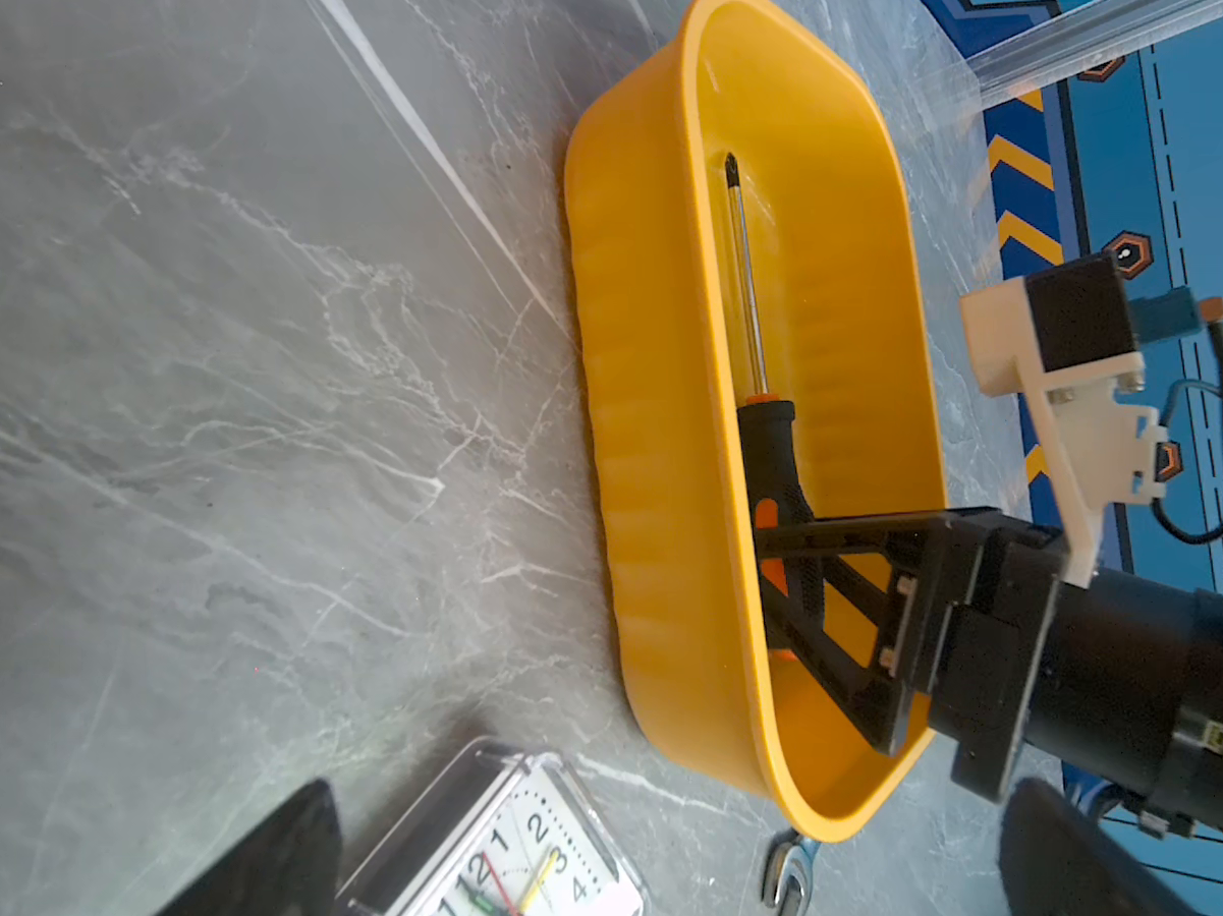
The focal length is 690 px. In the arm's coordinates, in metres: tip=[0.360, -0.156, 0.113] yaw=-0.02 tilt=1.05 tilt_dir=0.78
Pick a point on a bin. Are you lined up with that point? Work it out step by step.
Bin: pixel (655, 423)
Where the gripper would land if lowered vertically: (331, 732)
Offset right in the image ≈ 0.067 m
Offset up in the image ≈ 0.073 m
Image right, in the arm's axes = (cos(yaw), sin(yaw)) = (cos(-0.02), sin(-0.02)) = (1.000, -0.020)
Image up, in the arm's axes = (-sin(yaw), cos(yaw)) = (0.020, 1.000)
Move = offset right × image right + offset up × image up = 0.067 × (1.000, -0.020) + 0.073 × (0.020, 1.000) = (0.068, 0.072) m
New position = tip + move = (0.360, -0.156) + (0.068, 0.072) = (0.428, -0.084) m
Length of the move = √(0.068² + 0.072²) = 0.099 m
Lined up (within 0.02 m)? 0.099 ≥ 0.02, so no
